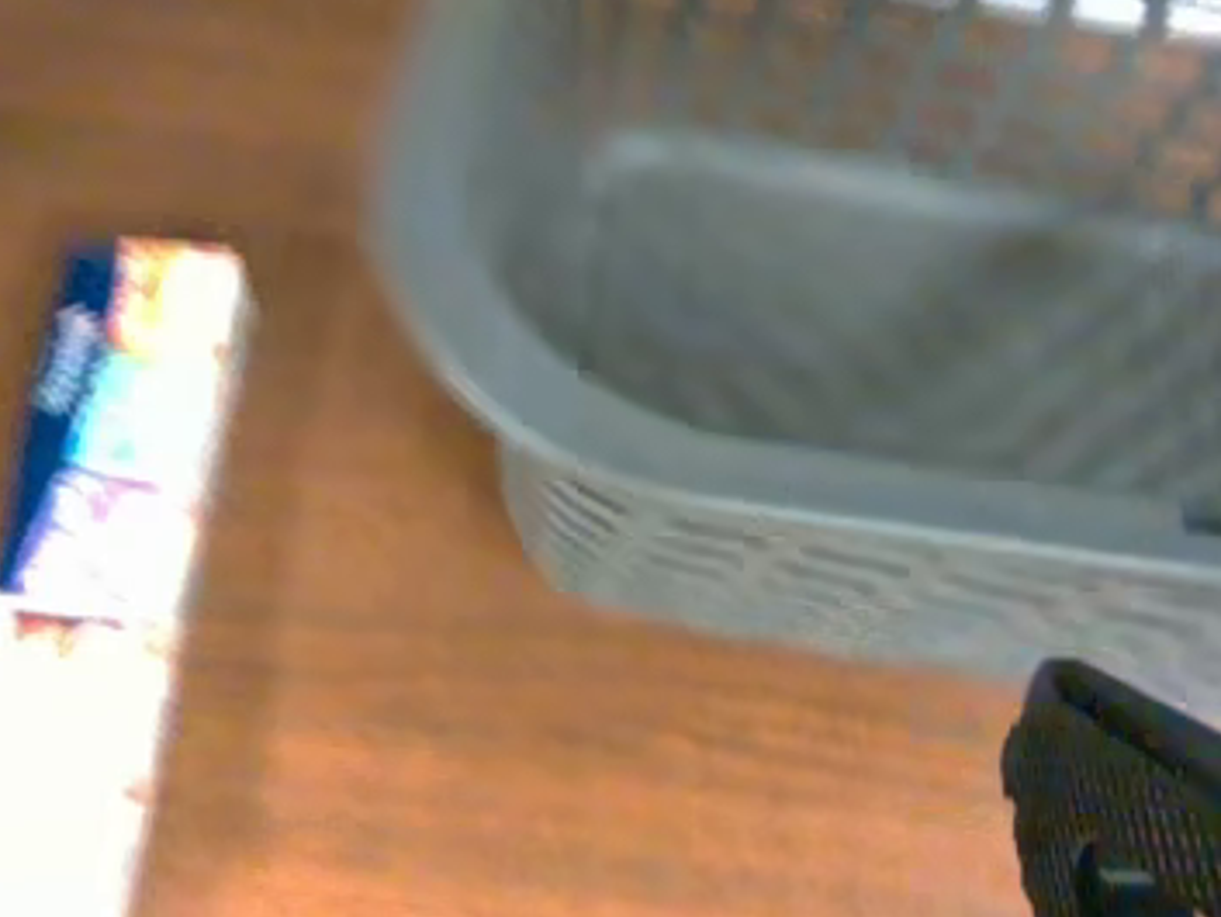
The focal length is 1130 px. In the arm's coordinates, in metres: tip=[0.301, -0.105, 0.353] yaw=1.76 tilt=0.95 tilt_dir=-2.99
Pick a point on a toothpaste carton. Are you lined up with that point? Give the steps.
Toothpaste carton: pixel (108, 538)
Going straight down, the gripper lands at: (417, 882)
Offset right in the image ≈ -0.117 m
Offset up in the image ≈ 0.111 m
Image right, in the arm's axes = (cos(yaw), sin(yaw)) = (cos(1.76), sin(1.76)) = (-0.188, 0.982)
Image up, in the arm's axes = (-sin(yaw), cos(yaw)) = (-0.982, -0.188)
Move = offset right × image right + offset up × image up = -0.117 × (-0.188, 0.982) + 0.111 × (-0.982, -0.188) = (-0.087, -0.136) m
Target = tip + move = (0.301, -0.105) + (-0.087, -0.136) = (0.214, -0.241) m
Distance to move = √((-0.087)² + (-0.136)²) = 0.161 m
Lined up (within 0.02 m)? 0.161 ≥ 0.02, so no
